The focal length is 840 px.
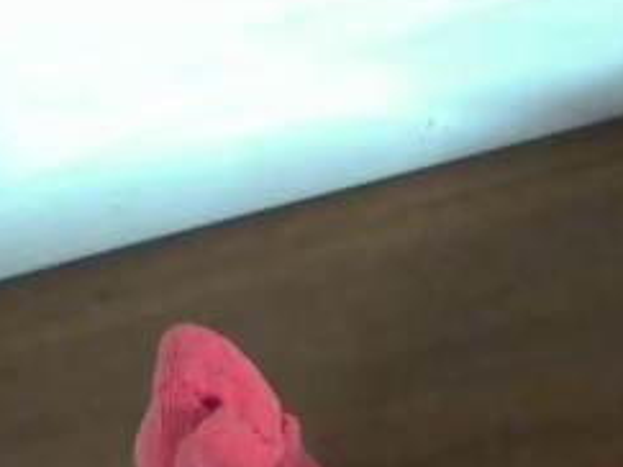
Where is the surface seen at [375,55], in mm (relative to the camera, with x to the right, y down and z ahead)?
(19, -54, 266)

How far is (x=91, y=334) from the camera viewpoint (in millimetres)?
326

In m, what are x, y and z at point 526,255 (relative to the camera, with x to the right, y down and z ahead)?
(0.081, 0.009, 0.329)

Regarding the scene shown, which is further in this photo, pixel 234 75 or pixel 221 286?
pixel 221 286

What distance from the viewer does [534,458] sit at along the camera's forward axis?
0.982ft

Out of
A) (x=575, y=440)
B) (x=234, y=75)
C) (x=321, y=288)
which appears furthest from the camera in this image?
(x=321, y=288)

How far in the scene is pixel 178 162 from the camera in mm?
291

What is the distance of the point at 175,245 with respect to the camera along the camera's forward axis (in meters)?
0.34

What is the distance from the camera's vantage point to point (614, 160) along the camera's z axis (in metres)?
0.34

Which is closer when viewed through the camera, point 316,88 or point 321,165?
point 316,88

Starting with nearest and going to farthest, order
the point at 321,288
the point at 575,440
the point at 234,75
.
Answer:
1. the point at 234,75
2. the point at 575,440
3. the point at 321,288

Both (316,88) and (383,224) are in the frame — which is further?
(383,224)

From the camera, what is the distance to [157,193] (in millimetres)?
306

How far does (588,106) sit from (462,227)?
65 mm

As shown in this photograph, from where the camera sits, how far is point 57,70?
0.23 metres

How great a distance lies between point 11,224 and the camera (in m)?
0.30

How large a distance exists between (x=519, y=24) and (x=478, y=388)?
0.13m

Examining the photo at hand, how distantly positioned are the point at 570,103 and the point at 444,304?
0.09m

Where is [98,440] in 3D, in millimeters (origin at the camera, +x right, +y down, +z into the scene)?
(-82, 80, 310)

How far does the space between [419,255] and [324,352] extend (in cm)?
5.3

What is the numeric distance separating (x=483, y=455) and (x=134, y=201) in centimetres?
15.7

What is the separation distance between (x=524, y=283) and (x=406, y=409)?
6.6 centimetres

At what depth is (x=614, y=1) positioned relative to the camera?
10.84 inches
